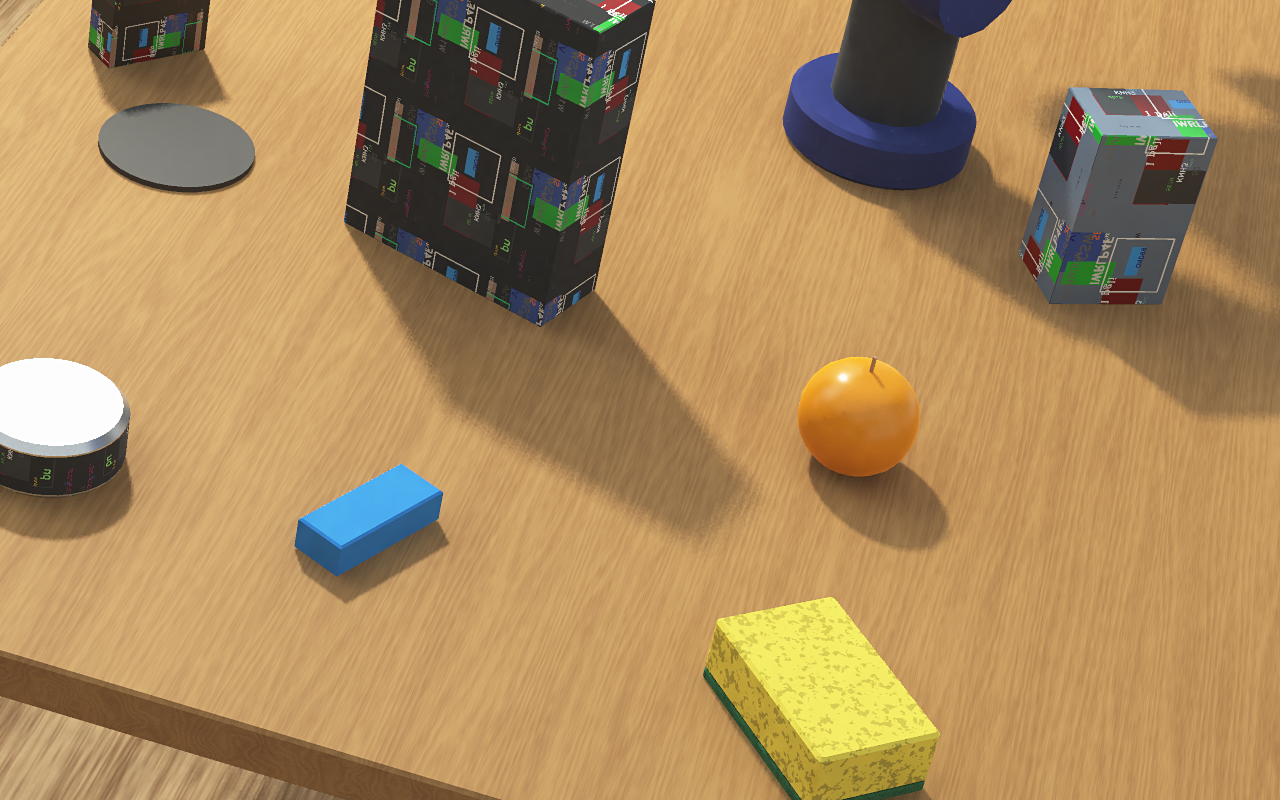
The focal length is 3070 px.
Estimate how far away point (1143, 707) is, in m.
1.648
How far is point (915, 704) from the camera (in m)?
1.553
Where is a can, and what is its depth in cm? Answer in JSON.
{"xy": [59, 428], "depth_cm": 161.4}
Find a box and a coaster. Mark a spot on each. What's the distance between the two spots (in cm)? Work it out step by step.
Box: pixel (498, 140), depth ≈ 179.0 cm
Coaster: pixel (176, 147), depth ≈ 191.3 cm
Gap across the image ≈ 20.6 cm
Depth gap = 191.3 − 179.0 = 12.3 cm
Distance = √(gap across the image² + depth gap²) = √(20.6² + 12.3²) = 24.0 cm
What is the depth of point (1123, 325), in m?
1.955
